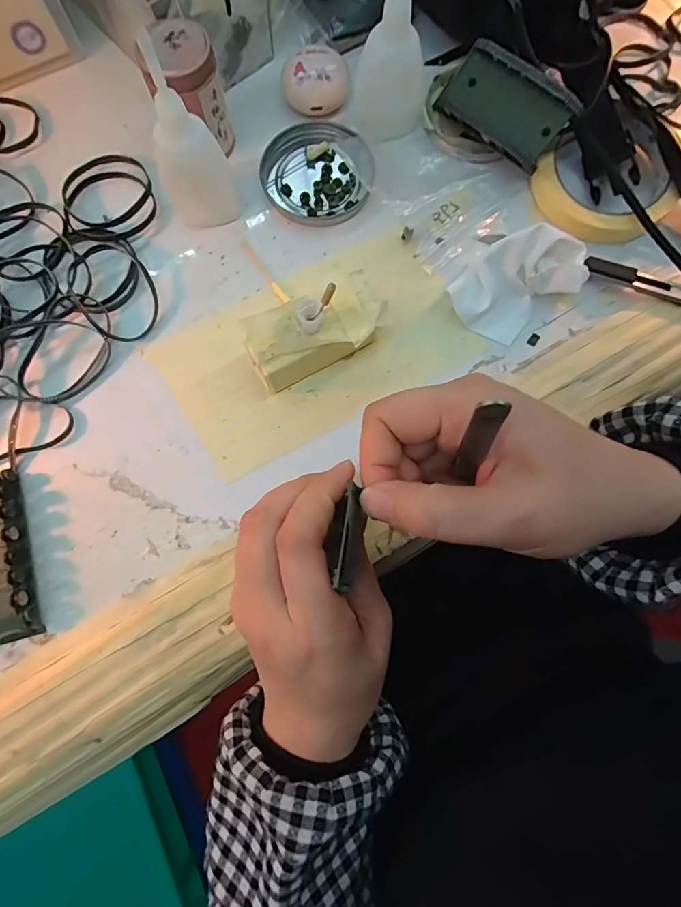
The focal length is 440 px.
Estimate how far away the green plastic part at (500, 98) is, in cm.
29.3
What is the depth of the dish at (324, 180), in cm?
31.1
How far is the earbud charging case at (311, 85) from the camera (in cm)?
31.5
